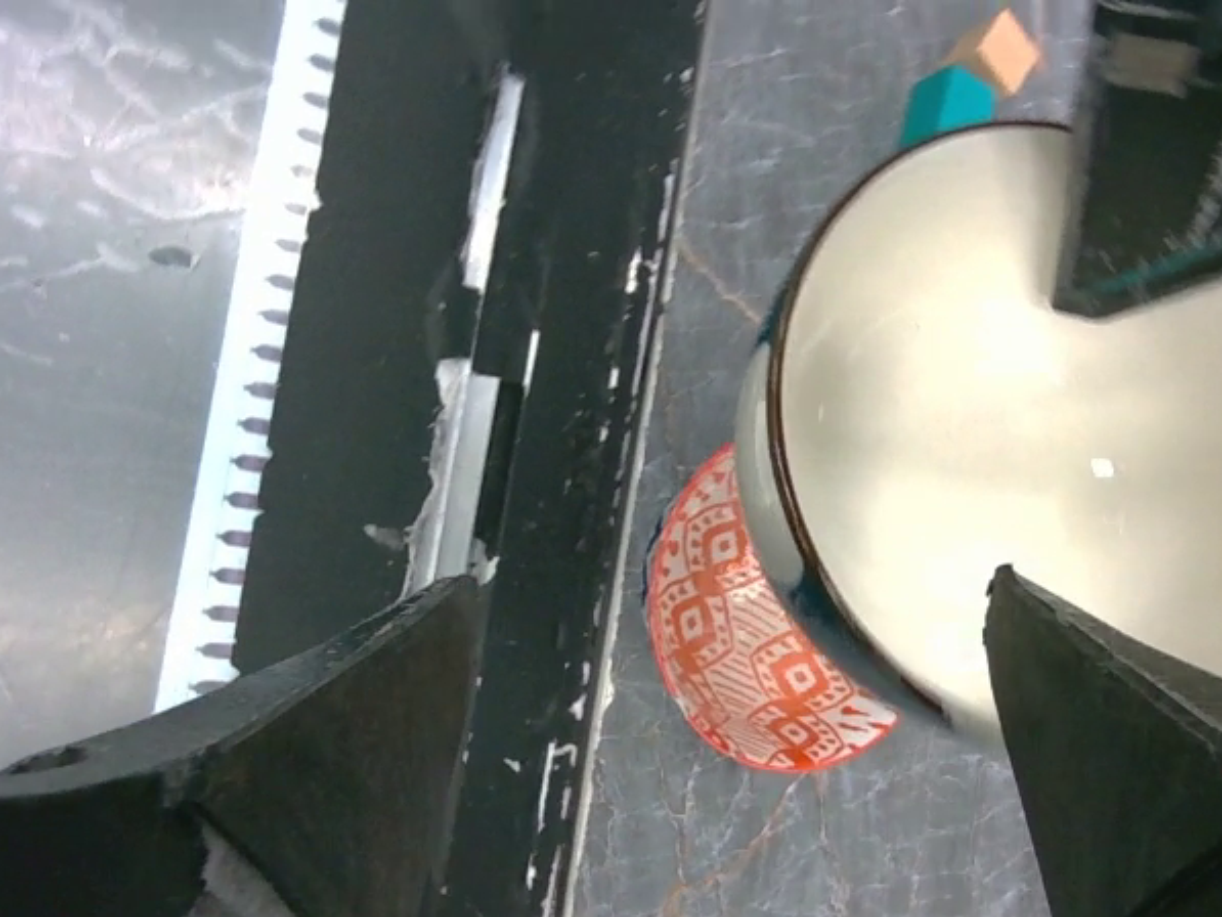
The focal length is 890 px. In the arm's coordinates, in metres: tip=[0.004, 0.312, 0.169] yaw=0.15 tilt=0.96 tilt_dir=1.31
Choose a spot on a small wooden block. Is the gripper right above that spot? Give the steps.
Small wooden block: at (995, 50)
Where the gripper would land: (492, 530)
Offset right in the image ≈ 0.199 m
Offset up in the image ≈ 0.189 m
Image right, in the arm's axes = (cos(yaw), sin(yaw)) = (cos(0.15), sin(0.15)) = (0.989, 0.149)
Image up, in the arm's axes = (-sin(yaw), cos(yaw)) = (-0.149, 0.989)
Move = offset right × image right + offset up × image up = 0.199 × (0.989, 0.149) + 0.189 × (-0.149, 0.989) = (0.169, 0.217) m
Target = tip + move = (0.004, 0.312) + (0.169, 0.217) = (0.173, 0.529) m
Length of the move = √(0.169² + 0.217²) = 0.275 m
Lined up (within 0.02 m)? 0.275 ≥ 0.02, so no
